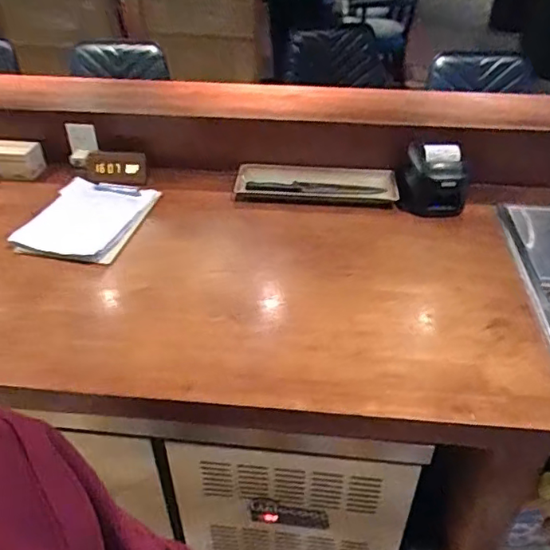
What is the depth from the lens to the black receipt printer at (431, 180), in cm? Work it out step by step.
Opposite edges: (431, 143), (431, 216)
Physical size across the view ≈ 17.4 cm
Size in pixels = 216 - 143 = 73 px
Focal length ≈ 550 px
Distance from the camera = focal length * physical size / size in pixels = 550 * 17.4 / 73 = 131.1 cm
